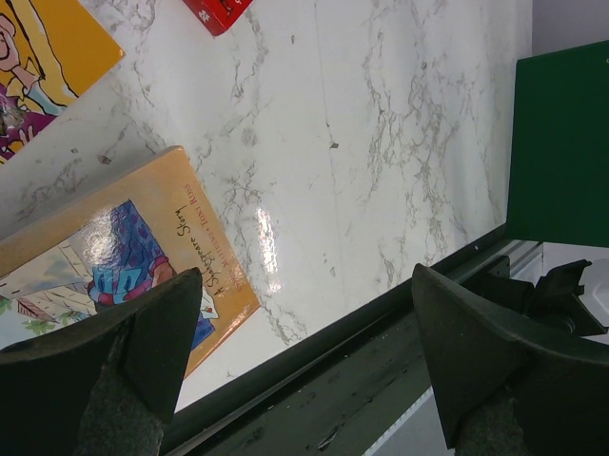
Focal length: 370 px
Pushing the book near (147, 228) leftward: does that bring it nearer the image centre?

no

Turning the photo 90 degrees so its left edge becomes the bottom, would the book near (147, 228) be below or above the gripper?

below

